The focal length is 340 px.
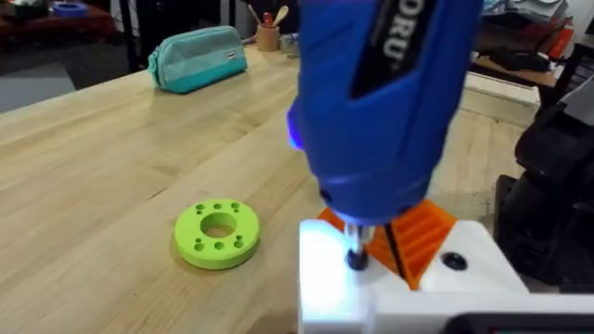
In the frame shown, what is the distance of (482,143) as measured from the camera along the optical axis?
60.5 cm

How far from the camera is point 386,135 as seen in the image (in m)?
0.075

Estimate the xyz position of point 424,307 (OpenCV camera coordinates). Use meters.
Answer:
(0.029, 0.030, 0.076)

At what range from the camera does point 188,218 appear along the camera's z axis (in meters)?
0.351

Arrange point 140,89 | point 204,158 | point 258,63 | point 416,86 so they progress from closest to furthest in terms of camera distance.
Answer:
point 416,86 → point 204,158 → point 140,89 → point 258,63

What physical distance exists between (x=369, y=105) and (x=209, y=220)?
1.037 feet

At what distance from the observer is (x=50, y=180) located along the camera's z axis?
1.300 feet

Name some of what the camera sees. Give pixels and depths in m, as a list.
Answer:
- lime-green disc (218, 235): 0.360 m

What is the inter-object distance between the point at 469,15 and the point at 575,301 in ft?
0.220

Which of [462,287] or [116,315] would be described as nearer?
[462,287]

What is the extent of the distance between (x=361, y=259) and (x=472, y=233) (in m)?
0.039

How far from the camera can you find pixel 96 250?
329 millimetres

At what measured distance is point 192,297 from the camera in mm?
304

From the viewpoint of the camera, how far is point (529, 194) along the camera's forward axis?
39.2 cm

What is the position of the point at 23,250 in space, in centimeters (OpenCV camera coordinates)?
(-25.5, 7.3, 31.8)

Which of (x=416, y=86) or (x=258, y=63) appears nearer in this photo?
(x=416, y=86)

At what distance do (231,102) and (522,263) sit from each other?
0.494m

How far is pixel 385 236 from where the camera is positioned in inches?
4.56
